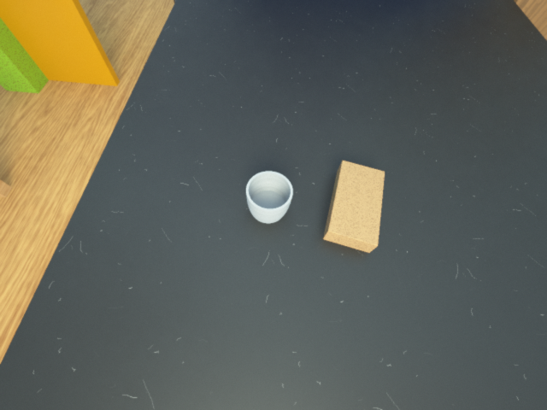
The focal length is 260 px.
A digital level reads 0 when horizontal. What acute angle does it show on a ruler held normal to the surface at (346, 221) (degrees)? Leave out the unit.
90
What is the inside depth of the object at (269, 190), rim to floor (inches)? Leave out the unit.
1.8
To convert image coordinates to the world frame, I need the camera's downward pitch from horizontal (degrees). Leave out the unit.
61
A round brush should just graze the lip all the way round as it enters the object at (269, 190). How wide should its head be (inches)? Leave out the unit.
2.5
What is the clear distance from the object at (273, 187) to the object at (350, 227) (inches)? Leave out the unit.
2.6
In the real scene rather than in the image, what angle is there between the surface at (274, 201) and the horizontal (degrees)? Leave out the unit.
0
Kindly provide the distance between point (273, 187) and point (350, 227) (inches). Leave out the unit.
5.5
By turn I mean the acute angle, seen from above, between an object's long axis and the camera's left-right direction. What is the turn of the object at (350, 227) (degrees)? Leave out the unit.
74
